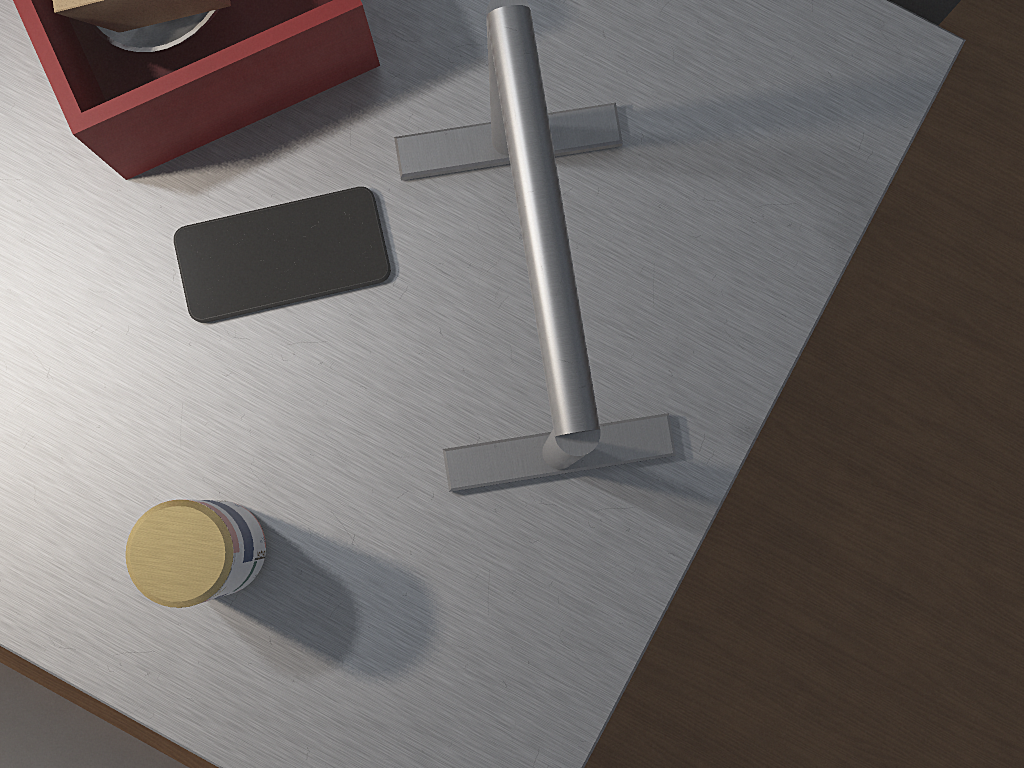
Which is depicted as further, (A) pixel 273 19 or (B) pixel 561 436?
(A) pixel 273 19

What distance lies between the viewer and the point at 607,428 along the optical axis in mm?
948

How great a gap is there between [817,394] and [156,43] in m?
0.912

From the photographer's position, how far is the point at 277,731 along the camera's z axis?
0.940 m

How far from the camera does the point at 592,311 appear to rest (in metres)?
0.967

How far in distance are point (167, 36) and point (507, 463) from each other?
14.95 inches

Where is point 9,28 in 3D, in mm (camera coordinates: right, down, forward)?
(-364, -257, 984)

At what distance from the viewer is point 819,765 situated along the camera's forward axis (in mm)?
1542

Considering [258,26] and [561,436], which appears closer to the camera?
[561,436]

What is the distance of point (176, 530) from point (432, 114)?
0.353 metres

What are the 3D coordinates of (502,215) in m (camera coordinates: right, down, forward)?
(-0.007, -0.121, 0.973)

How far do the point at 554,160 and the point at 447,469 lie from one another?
30.2cm

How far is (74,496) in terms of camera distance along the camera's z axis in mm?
954

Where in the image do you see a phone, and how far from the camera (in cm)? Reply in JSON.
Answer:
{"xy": [281, 254], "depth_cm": 96.2}

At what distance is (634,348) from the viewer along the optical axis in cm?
96.5

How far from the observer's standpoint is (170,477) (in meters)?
0.956

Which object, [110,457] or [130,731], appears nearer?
[110,457]

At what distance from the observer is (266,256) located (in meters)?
0.961
